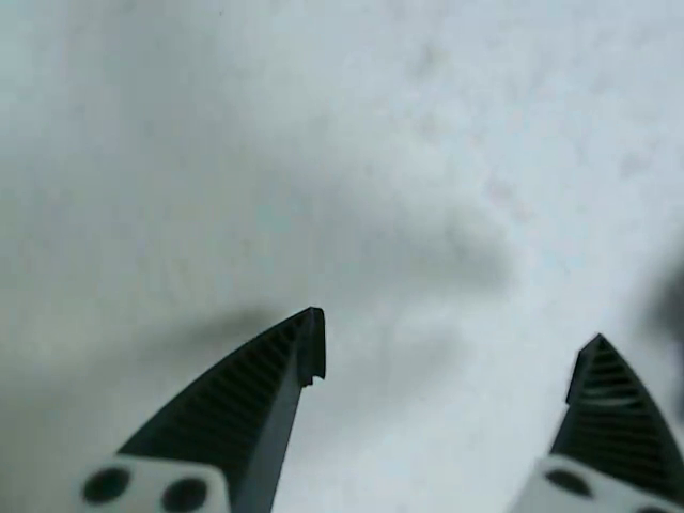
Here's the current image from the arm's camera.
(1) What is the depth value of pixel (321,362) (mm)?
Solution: ~127 mm
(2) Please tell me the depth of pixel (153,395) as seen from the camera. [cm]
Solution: ~12.9 cm
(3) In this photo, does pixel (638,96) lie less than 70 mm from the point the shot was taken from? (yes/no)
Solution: No
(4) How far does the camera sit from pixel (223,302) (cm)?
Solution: ~13.2 cm
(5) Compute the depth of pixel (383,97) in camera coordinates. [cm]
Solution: ~13.9 cm
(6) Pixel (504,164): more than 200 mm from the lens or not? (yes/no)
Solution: No
